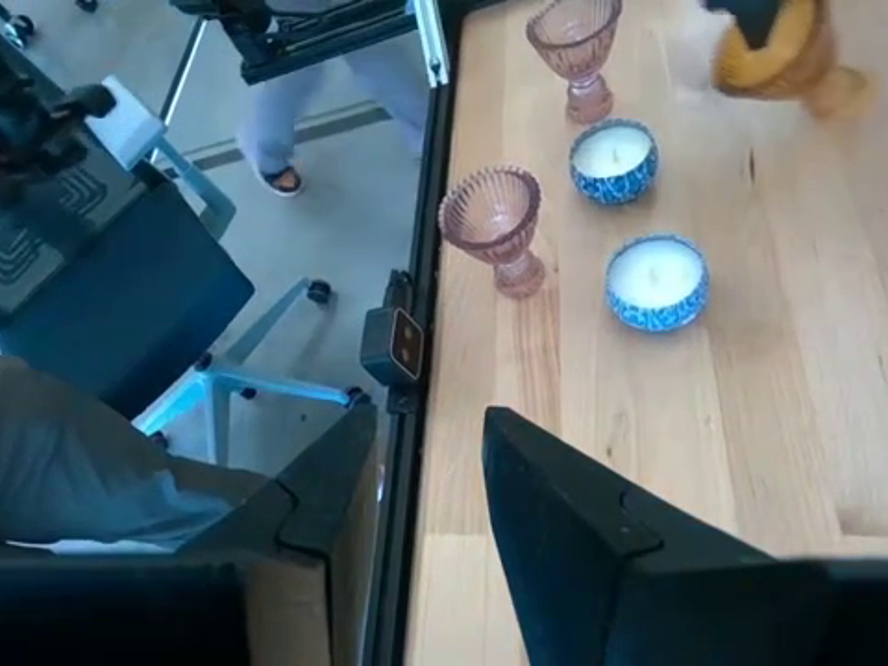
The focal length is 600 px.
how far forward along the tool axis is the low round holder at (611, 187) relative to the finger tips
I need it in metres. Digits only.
0.349
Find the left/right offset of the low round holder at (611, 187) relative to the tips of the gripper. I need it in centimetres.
right: 15.7
